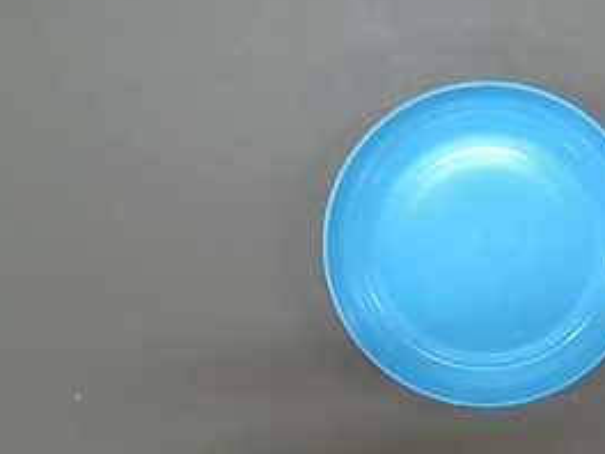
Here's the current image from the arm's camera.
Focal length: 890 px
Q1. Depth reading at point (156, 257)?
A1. 58.2 cm

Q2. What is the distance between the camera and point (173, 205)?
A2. 57.7 cm

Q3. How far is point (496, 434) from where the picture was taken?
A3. 55.8 cm

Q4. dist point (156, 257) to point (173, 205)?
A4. 3.5 cm

